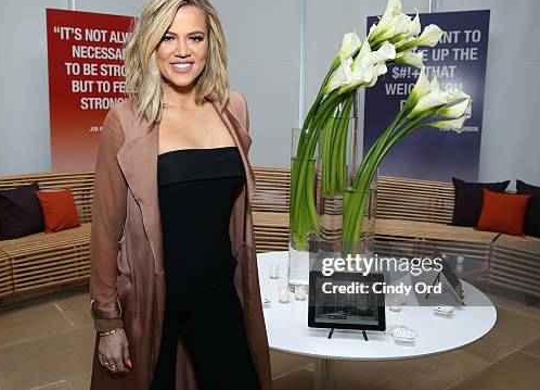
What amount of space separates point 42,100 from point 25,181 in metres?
1.54

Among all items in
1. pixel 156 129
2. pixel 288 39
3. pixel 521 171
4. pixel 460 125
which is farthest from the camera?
pixel 288 39

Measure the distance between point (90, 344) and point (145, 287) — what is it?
240 centimetres

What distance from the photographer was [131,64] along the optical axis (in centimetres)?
157

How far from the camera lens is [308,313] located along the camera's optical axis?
2101mm

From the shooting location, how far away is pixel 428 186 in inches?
203

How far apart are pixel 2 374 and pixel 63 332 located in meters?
0.61

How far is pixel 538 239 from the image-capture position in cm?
452

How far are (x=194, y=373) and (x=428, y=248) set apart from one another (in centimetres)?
315

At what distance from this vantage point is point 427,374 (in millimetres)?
3383

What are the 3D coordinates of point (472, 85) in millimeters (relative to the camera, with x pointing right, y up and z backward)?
(1784, 968, -5109)

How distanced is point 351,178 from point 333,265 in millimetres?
352

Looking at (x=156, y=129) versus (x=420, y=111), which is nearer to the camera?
(x=156, y=129)

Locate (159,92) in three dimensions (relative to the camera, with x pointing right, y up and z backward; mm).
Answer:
(-302, 280, -1558)

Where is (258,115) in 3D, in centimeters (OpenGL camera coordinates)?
(-14, 99, -711)

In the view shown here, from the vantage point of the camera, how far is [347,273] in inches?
83.9

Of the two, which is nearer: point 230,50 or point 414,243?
point 414,243

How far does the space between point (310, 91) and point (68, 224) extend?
3276 millimetres

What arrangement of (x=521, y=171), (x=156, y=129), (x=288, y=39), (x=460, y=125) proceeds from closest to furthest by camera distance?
(x=156, y=129) → (x=460, y=125) → (x=521, y=171) → (x=288, y=39)

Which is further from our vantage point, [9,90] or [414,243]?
[9,90]

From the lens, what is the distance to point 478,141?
5.12 m

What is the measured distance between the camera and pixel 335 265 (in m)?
2.27

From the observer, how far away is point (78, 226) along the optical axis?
190 inches
